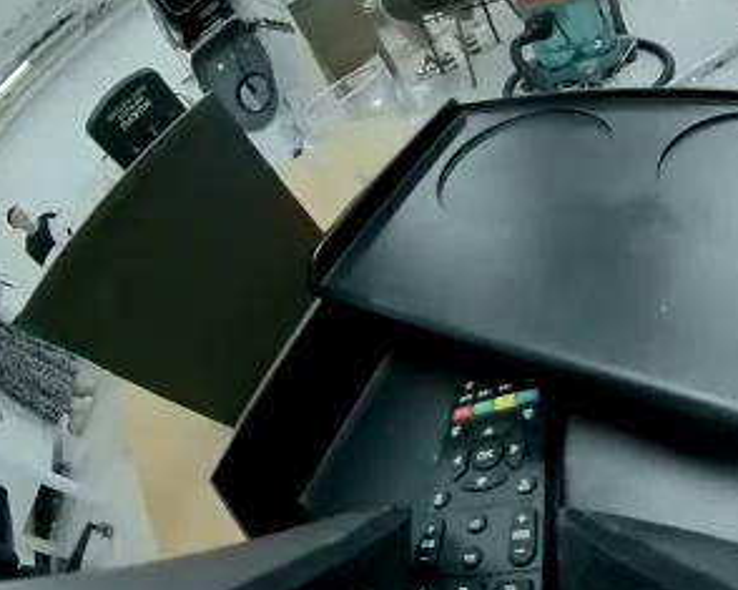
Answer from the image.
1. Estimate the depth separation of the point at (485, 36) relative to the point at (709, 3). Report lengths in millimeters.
About 991 mm further away.
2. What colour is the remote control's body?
The remote control's body is black.
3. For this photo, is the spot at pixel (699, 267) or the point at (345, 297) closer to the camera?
That would be the spot at pixel (699, 267).
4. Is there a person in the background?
Yes, on the left.
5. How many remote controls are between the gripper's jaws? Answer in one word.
One
